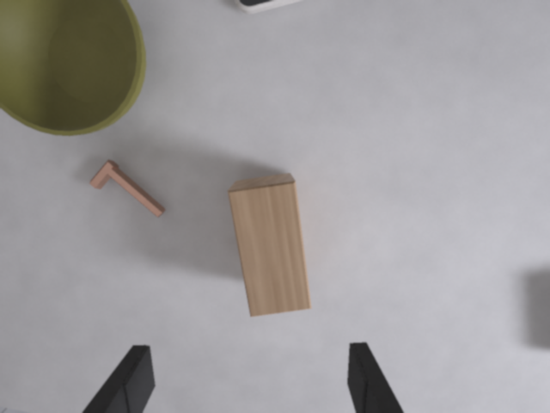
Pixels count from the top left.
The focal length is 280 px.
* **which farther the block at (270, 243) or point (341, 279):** point (341, 279)
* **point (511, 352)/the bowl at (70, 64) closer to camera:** the bowl at (70, 64)
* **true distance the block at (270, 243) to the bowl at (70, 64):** 189mm
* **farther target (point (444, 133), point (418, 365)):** point (418, 365)
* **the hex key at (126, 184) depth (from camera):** 216mm
